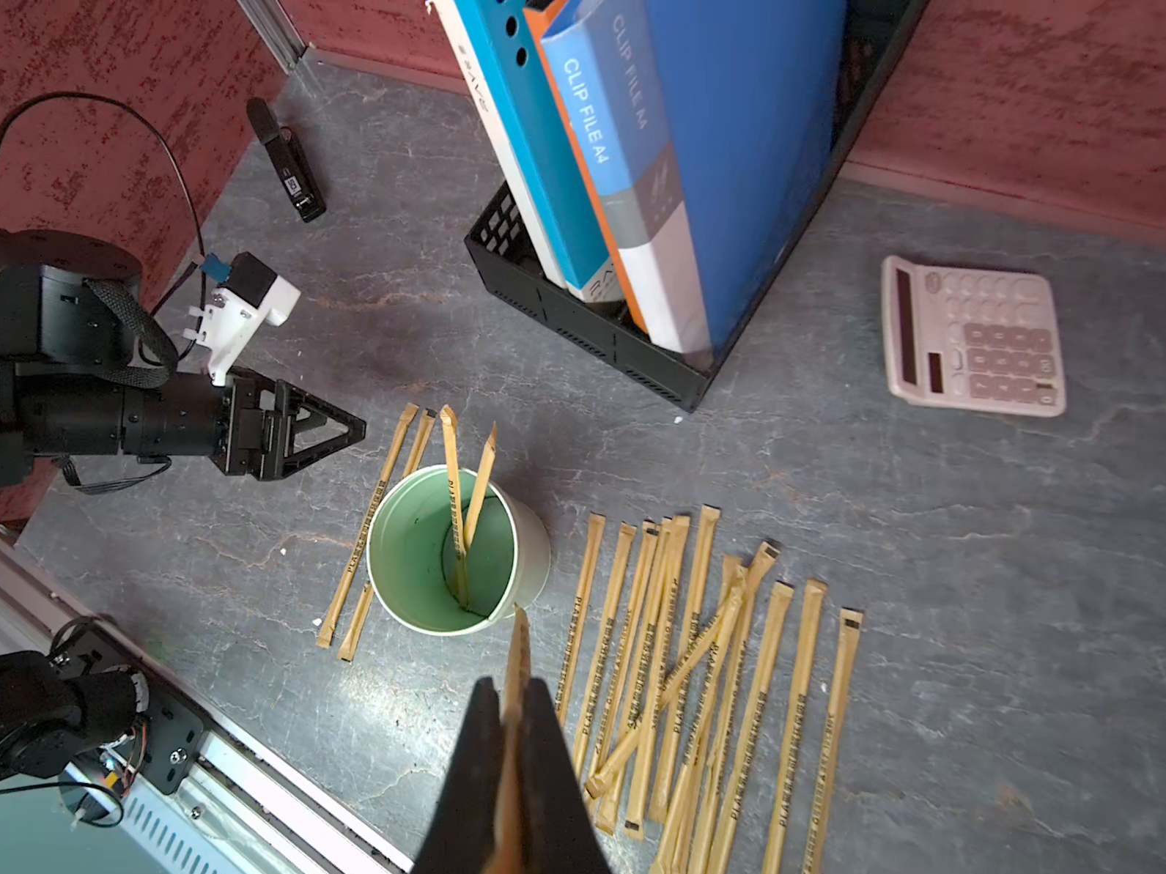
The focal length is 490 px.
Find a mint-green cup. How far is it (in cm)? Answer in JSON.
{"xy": [410, 557], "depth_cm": 39.8}
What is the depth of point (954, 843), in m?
0.358
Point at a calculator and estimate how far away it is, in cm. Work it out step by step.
Location: (972, 349)
Opposite edges: (883, 328), (1059, 346)
Size in pixels = √((1059 - 883)² + (346 - 328)²) = 177 px
True size ≈ 14.5 cm
Distance from the camera = focal length × true size / size in pixels = 490 × 14.5 / 177 = 40.1 cm
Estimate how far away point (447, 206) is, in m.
0.589
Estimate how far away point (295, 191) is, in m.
0.596
